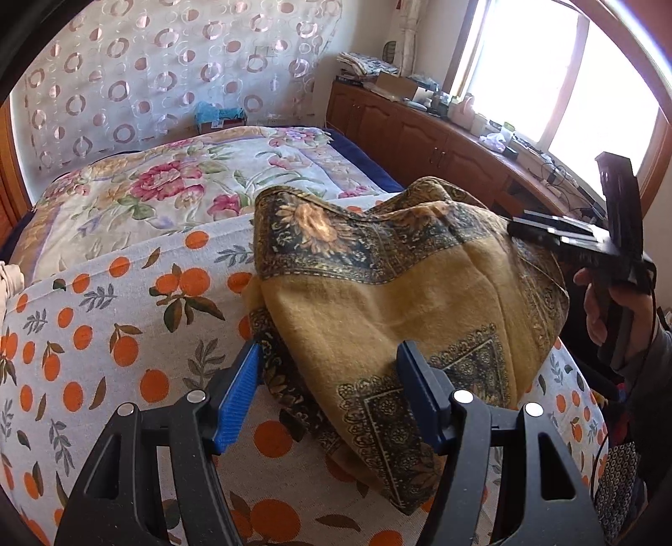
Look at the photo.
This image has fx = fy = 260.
Prompt: How far into the scene is the point at (260, 92), counting from the camera? [meters]
Response: 1.390m

Prompt: Who's farther from the camera here, the point at (479, 130) or the point at (466, 394)?
Response: the point at (479, 130)

Prompt: For this image, determine the depth of the point at (108, 255). [meters]
Response: 0.163m

Prompt: Depth to the point at (473, 287), please. [meters]
Response: 0.136m

Prompt: How far does the camera sit from the point at (267, 492)? [meters]
Response: 0.095m

Prompt: Find the distance between the point at (518, 206) and the camera. [meters]
Response: 0.929m

